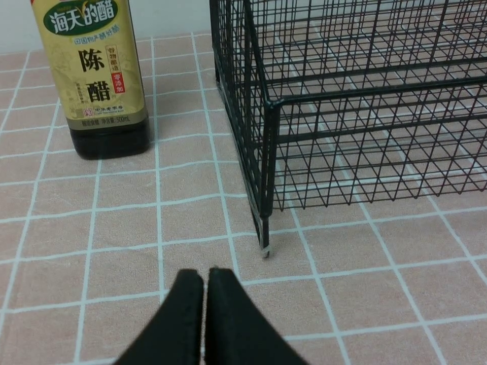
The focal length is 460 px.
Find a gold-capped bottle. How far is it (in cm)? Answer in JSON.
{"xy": [96, 76], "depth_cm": 32.2}
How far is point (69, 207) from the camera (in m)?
0.33
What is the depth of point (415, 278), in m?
0.27
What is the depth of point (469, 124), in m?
0.38
